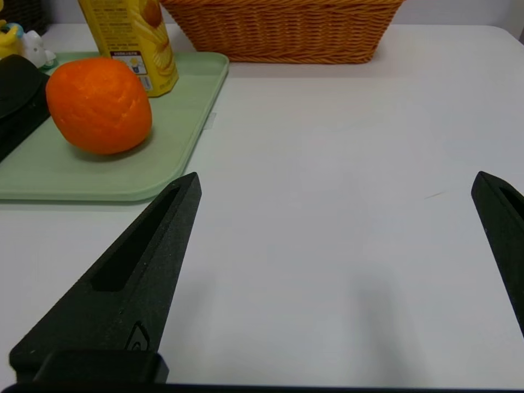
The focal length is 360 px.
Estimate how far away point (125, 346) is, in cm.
6.8
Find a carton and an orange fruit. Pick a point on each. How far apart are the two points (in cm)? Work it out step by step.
Carton: pixel (132, 43), depth ≈ 33.7 cm
Orange fruit: pixel (99, 105), depth ≈ 25.5 cm
Difference across the image ≈ 8.2 cm
Depth difference = 33.7 - 25.5 = 8.2 cm
Total distance = sqrt(difference across the image^2 + depth difference^2) = sqrt(8.2^2 + 8.2^2) = 11.6 cm
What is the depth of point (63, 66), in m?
0.260
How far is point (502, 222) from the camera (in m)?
0.097
